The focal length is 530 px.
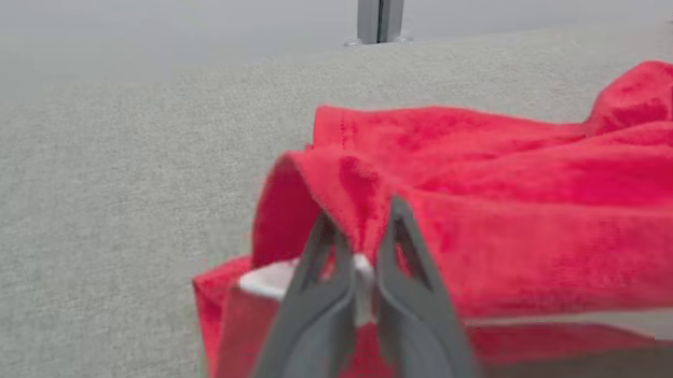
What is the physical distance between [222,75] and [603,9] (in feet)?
2.179

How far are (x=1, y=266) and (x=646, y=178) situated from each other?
25.8 cm

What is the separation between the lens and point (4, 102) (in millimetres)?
344

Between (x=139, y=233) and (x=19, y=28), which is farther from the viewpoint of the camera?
(x=19, y=28)

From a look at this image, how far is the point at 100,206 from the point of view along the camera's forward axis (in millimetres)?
245

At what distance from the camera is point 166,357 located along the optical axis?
184mm

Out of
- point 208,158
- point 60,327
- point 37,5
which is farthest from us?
point 37,5

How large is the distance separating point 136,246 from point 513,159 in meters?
0.158

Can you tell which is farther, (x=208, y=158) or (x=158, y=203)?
(x=208, y=158)

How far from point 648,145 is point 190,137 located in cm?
22.3

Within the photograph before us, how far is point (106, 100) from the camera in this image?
0.337 meters

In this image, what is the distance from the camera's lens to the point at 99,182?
0.260 meters

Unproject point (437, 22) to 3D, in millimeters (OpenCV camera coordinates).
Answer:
(140, -233, 721)

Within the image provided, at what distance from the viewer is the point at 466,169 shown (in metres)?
0.210

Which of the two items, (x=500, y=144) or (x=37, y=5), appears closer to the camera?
(x=500, y=144)

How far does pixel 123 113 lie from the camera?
31.7 centimetres

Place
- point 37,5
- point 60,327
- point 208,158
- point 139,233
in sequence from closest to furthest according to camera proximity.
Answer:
point 60,327, point 139,233, point 208,158, point 37,5

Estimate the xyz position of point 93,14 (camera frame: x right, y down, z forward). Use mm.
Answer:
(-274, -198, 609)

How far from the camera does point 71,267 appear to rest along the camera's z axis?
0.710 feet

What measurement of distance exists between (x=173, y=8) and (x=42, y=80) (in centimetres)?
17.7

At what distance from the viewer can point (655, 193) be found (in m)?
0.197

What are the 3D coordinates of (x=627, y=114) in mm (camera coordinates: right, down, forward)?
(132, -34, 228)

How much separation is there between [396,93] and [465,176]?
0.431 ft
